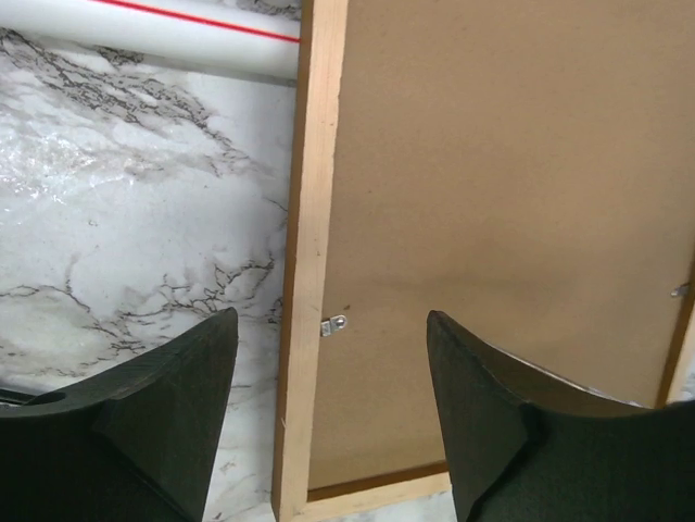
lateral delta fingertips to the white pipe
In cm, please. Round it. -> 6 left
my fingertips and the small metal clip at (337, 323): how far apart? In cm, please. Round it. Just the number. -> 7
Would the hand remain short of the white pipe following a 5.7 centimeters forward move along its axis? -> Yes
